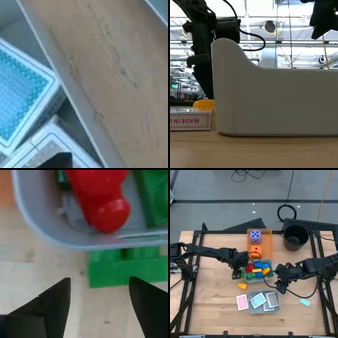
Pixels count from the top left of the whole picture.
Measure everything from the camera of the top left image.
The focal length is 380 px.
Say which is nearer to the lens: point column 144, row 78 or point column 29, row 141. Point column 29, row 141
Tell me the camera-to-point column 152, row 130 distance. 27.4 centimeters
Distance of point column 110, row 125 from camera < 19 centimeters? No
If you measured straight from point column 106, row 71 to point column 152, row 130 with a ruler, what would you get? 5.7 centimeters
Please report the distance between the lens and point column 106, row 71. 29.3 centimeters
